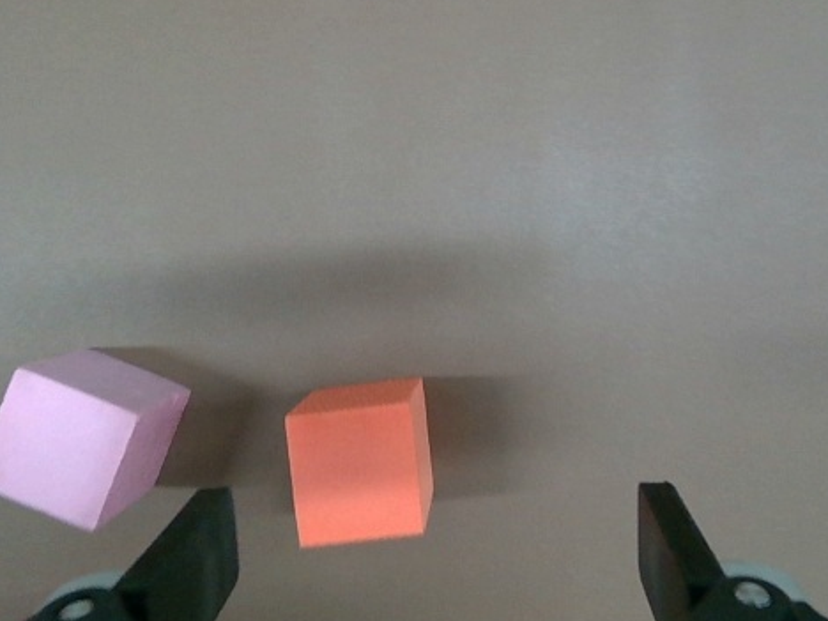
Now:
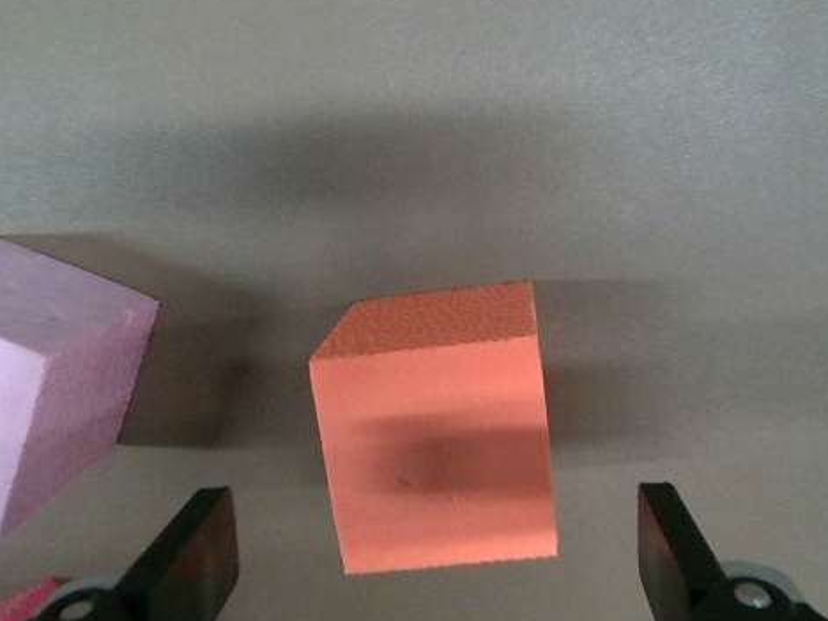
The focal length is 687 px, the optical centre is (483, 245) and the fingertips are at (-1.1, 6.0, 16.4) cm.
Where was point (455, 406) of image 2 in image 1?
[368, 442]
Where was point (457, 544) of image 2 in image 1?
[365, 526]
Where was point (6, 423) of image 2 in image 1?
[109, 455]
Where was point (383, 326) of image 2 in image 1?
[328, 399]
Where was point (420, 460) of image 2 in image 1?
[346, 475]
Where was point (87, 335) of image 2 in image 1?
[155, 405]
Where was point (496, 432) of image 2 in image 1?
[389, 458]
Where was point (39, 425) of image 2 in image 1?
[126, 458]
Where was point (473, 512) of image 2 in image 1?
[375, 506]
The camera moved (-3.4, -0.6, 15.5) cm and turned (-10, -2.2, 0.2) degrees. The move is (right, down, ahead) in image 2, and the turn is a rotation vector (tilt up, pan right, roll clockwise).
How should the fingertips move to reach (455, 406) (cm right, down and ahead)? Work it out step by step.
Match in image 1: (368, 442)
Lens distortion: small
Corrected for the turn = (368, 442) rotated by (10, 2.2, -0.2) degrees = (399, 317)
Parallax in y = 317 - 406 = -89 px
Pixels from centre = 317 - 245 = 72 px
Depth = (focal length × move down - pixels from centre × move ahead) / parallax = (687 × (-0.6) - 72 × 15.5) / (-89) = (-412.2 - 1116) / (-89) = -1528.2 / (-89) = 17.2 cm
Right of the camera = (x - centre x) × depth / focal length = (455 - 483) × 17.2 / 687 = -0.7 cm
Down from the camera = (y - centre y) × depth / focal length = (406 - 245) × 17.2 / 687 = 4.0 cm
Offset = (right, down, depth) - fingertips = (-0.7, 4.0, 17.2) - (-1.1, 6.0, 16.4) = (0.4, -2.0, 0.8) cm
Between the fingers? no
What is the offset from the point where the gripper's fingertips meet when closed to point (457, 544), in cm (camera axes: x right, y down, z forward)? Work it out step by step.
Match in image 1: (365, 526)
Lens distortion: small
Corrected for the turn = (365, 526) rotated by (10, 2.2, -0.2) degrees = (398, 393)
Parallax in y = 393 - 544 = -151 px
Pixels from centre = 393 - 245 = 148 px
Depth = (focal length × move down - pixels from centre × move ahead) / parallax = (687 × (-0.6) - 148 × 15.5) / (-151) = (-412.2 - 2294) / (-151) = -2706.2 / (-151) = 17.9 cm
Right of the camera = (x - centre x) × depth / focal length = (457 - 483) × 17.9 / 687 = -0.7 cm
Down from the camera = (y - centre y) × depth / focal length = (544 - 245) × 17.9 / 687 = 7.8 cm
Offset = (right, down, depth) - fingertips = (-0.7, 7.8, 17.9) - (-1.1, 6.0, 16.4) = (0.4, 1.8, 1.5) cm
Between the fingers? no
